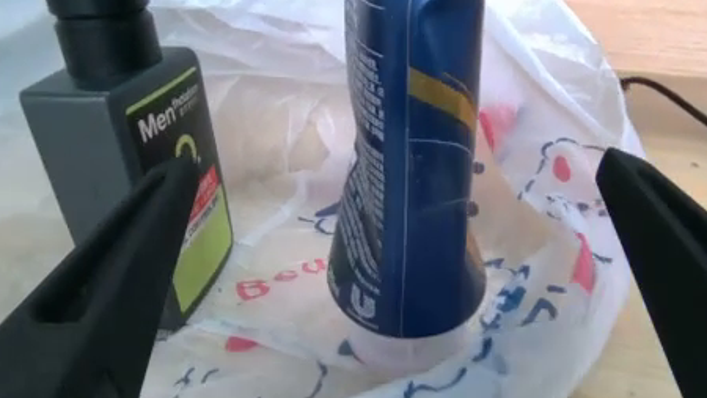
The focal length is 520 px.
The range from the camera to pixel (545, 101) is 22 cm.
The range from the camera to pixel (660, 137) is 34 cm.
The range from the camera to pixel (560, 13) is 22 cm.
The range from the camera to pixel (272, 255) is 25 cm.
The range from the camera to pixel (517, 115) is 23 cm.
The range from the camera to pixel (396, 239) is 14 cm.
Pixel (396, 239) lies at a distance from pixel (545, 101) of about 12 cm.
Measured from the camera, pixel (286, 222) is 28 cm away.
